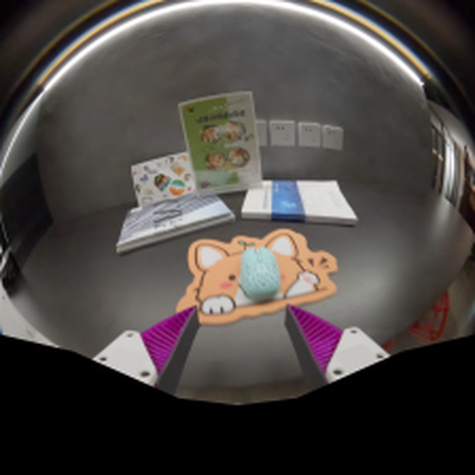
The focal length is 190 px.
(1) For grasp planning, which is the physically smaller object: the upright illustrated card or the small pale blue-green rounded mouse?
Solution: The small pale blue-green rounded mouse
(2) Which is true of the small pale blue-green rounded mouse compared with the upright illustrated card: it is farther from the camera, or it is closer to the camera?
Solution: Closer
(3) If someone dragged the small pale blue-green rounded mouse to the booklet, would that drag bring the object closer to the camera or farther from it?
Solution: Farther
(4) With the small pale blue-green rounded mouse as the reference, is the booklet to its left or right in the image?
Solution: Left
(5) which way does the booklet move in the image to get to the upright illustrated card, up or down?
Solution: Up
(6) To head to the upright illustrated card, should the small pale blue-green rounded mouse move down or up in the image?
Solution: Up
